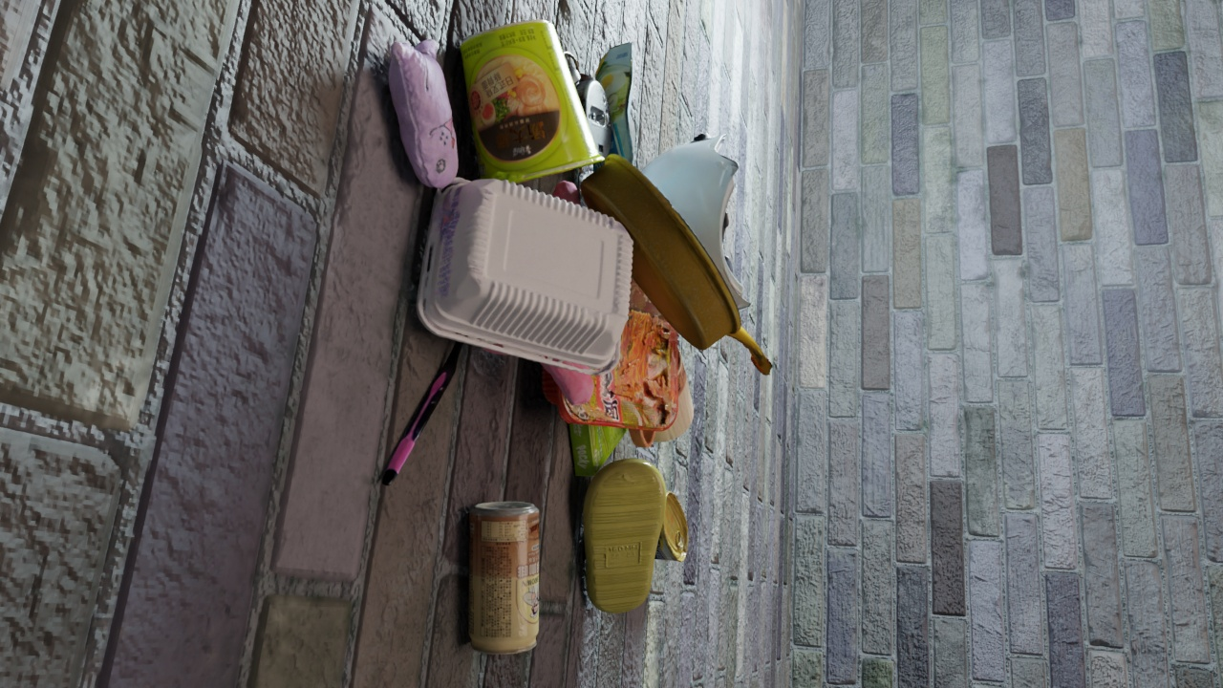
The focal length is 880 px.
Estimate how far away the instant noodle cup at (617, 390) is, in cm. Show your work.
Edge pixels: (665, 320), (565, 422)
True size ≈ 14.7 cm
Size in the image = √((665 - 565)² + (422 - 320)²) = 143 px
Distance from the camera = focal length × true size / size in the image = 880 × 14.7 / 143 = 90.5 cm
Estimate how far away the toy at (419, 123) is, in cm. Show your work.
Edge pixels: (407, 43), (437, 189)
True size ≈ 10.9 cm
Size in the image = √((437 - 407)² + (189 - 43)²) = 149 px
Distance from the camera = focal length × true size / size in the image = 880 × 10.9 / 149 = 64.4 cm
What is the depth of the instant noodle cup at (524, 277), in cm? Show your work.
Edge pixels: (424, 247), (629, 299)
True size ≈ 16.5 cm
Size in the image = √((629 - 424)² + (299 - 247)²) = 211 px
Distance from the camera = focal length × true size / size in the image = 880 × 16.5 / 211 = 68.8 cm
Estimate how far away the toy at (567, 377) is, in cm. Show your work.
Edge pixels: (578, 191), (563, 397)
True size ≈ 18.1 cm
Size in the image = √((578 - 563)² + (397 - 191)²) = 207 px
Distance from the camera = focal length × true size / size in the image = 880 × 18.1 / 207 = 76.9 cm
